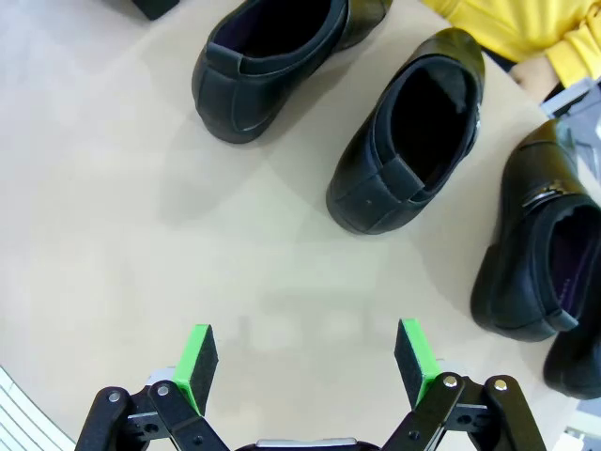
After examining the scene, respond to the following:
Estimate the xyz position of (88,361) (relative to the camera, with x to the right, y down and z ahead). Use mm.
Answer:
(-173, 105, 226)

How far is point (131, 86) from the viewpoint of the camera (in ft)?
0.872

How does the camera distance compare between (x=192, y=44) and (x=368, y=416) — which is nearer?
(x=368, y=416)

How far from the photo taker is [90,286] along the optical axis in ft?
0.775

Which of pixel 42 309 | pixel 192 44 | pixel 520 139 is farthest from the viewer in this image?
pixel 520 139

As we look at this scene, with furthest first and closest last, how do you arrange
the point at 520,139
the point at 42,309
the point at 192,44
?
the point at 520,139 > the point at 192,44 > the point at 42,309

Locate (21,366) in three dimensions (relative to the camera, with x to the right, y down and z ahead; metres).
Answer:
(-0.249, 0.120, 0.212)

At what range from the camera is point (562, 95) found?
407 millimetres

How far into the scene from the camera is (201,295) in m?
0.250

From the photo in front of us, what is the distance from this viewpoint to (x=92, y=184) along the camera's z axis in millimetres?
248

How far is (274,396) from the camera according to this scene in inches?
9.71

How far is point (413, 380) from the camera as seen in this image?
10.9 centimetres

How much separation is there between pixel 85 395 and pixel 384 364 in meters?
0.253

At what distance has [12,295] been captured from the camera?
221 millimetres

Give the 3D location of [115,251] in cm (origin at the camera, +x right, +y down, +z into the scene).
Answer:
(-14.8, 1.5, 24.4)

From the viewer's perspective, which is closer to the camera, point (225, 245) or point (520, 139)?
point (225, 245)

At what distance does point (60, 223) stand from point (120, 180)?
0.066 meters

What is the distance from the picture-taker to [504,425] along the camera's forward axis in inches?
2.87

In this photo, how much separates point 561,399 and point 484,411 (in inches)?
14.20

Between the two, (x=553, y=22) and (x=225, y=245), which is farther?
(x=553, y=22)

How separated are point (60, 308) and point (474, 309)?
358 millimetres

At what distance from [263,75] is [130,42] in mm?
190

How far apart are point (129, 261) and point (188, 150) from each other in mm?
102
